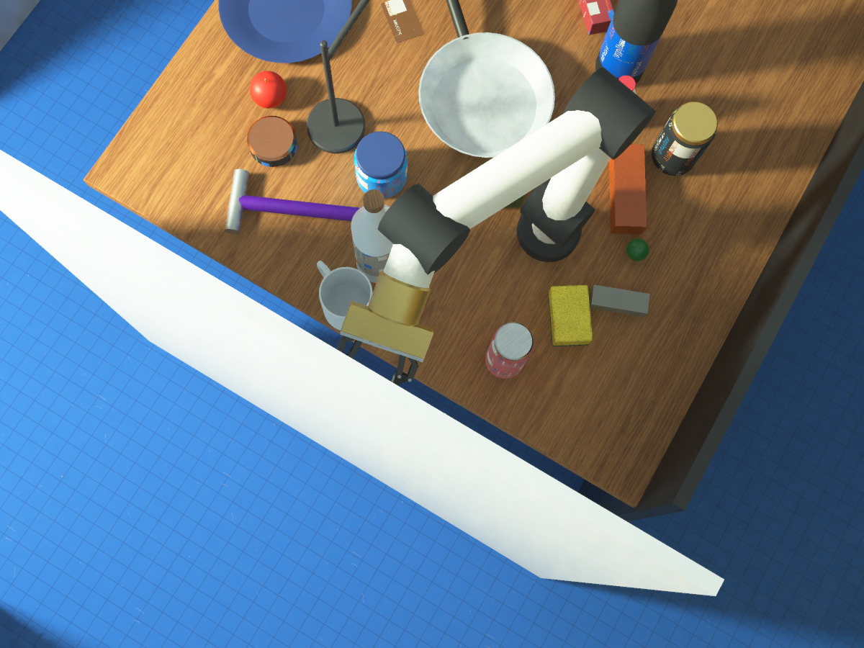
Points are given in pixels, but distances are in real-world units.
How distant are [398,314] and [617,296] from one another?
1.714ft

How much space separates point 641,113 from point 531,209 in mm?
346

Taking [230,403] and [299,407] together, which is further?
[230,403]

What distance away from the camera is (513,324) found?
59.85 inches

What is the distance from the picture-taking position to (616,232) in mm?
1719

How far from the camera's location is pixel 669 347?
1.677m

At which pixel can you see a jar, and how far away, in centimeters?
(684, 138), 161.6 centimeters

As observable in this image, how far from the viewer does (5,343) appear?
246.0cm

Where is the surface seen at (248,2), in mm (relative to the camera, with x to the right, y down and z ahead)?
(-336, -589, 1804)

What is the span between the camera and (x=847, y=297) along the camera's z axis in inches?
100.51

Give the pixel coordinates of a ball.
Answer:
(637, 250)

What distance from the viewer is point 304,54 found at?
1.767 m

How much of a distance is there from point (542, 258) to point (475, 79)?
360 mm

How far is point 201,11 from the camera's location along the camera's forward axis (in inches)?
106.01

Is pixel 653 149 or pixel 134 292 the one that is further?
pixel 653 149

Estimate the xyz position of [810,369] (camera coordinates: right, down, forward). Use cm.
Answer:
(96.2, 11.4, 250.5)

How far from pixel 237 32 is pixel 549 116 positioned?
0.582 m

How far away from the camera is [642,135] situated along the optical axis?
1769 millimetres

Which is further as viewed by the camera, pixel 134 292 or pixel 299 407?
pixel 299 407
